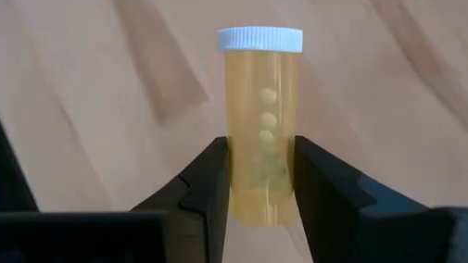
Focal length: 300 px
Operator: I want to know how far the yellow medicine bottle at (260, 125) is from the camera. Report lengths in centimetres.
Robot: 9.3 centimetres.
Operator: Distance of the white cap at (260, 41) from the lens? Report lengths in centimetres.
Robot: 8.8 centimetres.
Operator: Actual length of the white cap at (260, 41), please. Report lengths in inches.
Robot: 1.0 inches.
